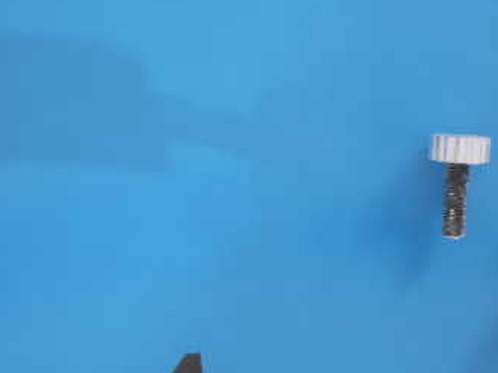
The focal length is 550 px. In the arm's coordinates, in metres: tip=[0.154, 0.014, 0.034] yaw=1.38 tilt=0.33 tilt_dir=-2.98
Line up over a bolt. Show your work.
Bolt: pixel (458, 174)
Where the gripper would land: (371, 270)
Gap right in the picture ~ 0.035 m
Gap up in the picture ~ 0.046 m
Picture right, in the arm's axes = (cos(yaw), sin(yaw)) = (cos(1.38), sin(1.38)) = (0.190, 0.982)
Picture up, in the arm's axes = (-sin(yaw), cos(yaw)) = (-0.982, 0.190)
Move = gap right * picture right + gap up * picture up = 0.035 * (0.190, 0.982) + 0.046 * (-0.982, 0.190) = (-0.039, 0.043) m
New position = tip + move = (0.154, 0.014) + (-0.039, 0.043) = (0.115, 0.057) m
Distance to move = sqrt((-0.039)**2 + 0.043**2) = 0.058 m
Lined up to begin with (within 0.02 m)? 0.058 >= 0.02, so no
